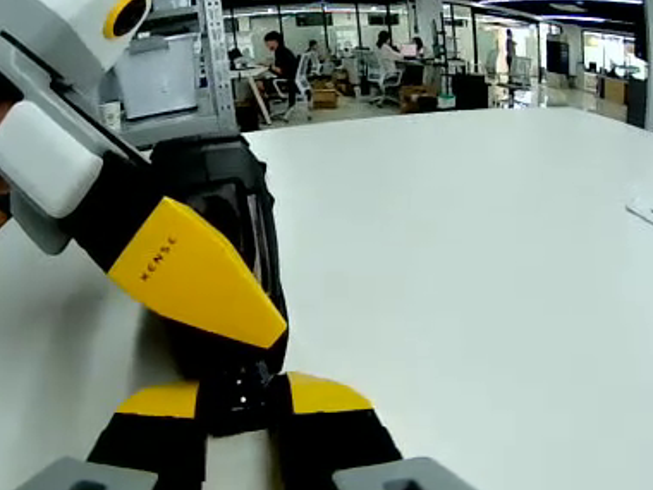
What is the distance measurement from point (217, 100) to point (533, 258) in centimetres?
91.5

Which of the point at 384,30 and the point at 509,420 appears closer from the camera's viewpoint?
the point at 509,420

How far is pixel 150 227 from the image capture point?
8.7 cm

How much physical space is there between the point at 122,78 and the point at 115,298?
41.01 inches

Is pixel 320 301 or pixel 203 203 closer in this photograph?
pixel 203 203

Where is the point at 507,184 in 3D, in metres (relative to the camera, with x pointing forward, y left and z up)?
(0.300, -0.168, 0.049)

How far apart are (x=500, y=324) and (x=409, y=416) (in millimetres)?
67

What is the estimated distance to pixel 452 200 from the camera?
27.7cm

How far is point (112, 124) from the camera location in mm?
924

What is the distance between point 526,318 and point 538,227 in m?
0.104

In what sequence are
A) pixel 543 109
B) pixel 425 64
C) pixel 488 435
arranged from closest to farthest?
pixel 488 435 → pixel 543 109 → pixel 425 64

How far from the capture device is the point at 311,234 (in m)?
0.236

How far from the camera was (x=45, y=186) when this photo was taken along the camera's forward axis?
0.073 meters

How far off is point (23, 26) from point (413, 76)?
5.235m

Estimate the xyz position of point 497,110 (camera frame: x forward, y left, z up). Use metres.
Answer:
(0.658, -0.367, 0.258)

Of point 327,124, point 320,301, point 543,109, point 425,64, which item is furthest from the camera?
point 425,64

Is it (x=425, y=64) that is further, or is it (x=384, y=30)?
(x=384, y=30)

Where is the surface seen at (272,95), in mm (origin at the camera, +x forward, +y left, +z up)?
(4108, 612, 1808)

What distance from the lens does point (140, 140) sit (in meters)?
0.888

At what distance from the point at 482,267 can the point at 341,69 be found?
18.517 ft

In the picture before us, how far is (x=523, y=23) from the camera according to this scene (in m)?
4.840

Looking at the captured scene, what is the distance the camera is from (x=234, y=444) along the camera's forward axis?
0.348 feet

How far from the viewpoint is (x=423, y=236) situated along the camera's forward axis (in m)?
0.228
